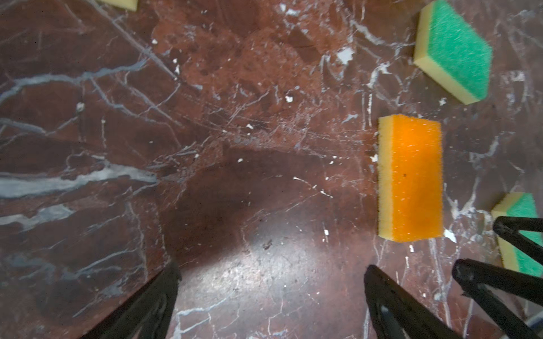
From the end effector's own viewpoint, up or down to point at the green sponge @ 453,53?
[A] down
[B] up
B
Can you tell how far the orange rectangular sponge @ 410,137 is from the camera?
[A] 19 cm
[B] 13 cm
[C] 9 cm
A
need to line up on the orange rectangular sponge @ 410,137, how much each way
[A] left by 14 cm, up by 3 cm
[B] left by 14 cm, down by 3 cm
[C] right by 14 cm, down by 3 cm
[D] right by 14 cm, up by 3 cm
D
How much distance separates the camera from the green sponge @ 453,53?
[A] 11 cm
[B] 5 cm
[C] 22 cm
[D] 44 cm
C
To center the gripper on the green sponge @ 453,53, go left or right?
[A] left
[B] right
B
